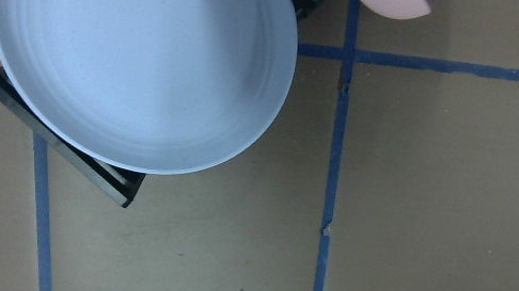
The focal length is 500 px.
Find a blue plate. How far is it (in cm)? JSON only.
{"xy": [145, 62], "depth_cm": 36.8}
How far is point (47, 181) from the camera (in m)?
0.409
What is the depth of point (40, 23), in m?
0.333
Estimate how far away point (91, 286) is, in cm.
44.6
